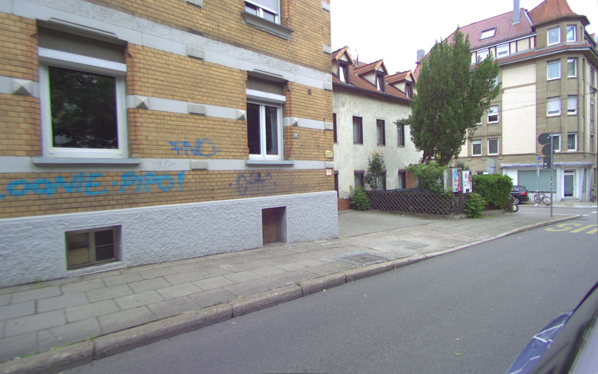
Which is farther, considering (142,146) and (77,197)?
(142,146)

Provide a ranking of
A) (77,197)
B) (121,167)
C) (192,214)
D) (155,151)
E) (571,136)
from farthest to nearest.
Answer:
(571,136) > (192,214) > (155,151) > (121,167) > (77,197)

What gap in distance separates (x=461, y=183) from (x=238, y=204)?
11.4 metres

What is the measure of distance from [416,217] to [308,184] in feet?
25.0

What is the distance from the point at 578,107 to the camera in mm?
27979

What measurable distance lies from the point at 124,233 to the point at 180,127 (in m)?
2.12

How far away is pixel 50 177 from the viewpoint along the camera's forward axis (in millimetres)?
4664

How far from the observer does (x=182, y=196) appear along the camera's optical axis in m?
6.00

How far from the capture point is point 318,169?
8538mm

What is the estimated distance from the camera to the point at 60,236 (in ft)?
15.4

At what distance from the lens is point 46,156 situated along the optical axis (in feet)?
15.9

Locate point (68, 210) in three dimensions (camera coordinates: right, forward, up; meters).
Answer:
(-3.53, 4.82, -0.41)

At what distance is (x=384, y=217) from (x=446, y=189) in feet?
9.62

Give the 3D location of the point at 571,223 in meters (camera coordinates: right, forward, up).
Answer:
(11.96, 13.35, -1.66)

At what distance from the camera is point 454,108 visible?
14817mm

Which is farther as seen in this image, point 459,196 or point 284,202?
point 459,196

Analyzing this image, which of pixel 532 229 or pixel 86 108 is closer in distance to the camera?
pixel 86 108

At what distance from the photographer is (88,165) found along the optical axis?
499 cm

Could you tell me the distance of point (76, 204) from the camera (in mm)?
4898

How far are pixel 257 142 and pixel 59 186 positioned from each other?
6.66 metres

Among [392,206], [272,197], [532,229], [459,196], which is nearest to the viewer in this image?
[272,197]

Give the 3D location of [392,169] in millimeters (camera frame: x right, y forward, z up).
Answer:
(6292, 19960, 877)

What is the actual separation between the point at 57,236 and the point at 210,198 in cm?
256
